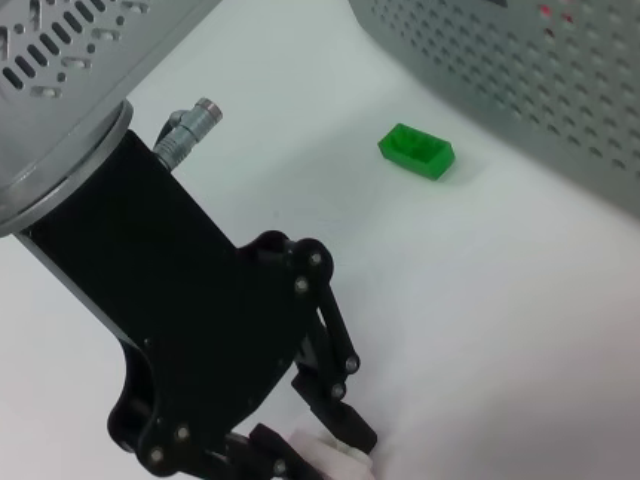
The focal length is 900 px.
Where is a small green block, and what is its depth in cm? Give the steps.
Location: (406, 146)
Edge pixels: (409, 170), (424, 133)
Size in the image = sqrt((424 - 409)^2 + (170 - 133)^2) = 40 px
True size: about 1.8 cm
Distance from the camera = focal length * true size / size in the image = 900 * 1.8 / 40 = 40.5 cm
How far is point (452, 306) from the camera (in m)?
0.341
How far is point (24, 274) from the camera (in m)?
0.465
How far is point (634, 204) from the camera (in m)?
0.326
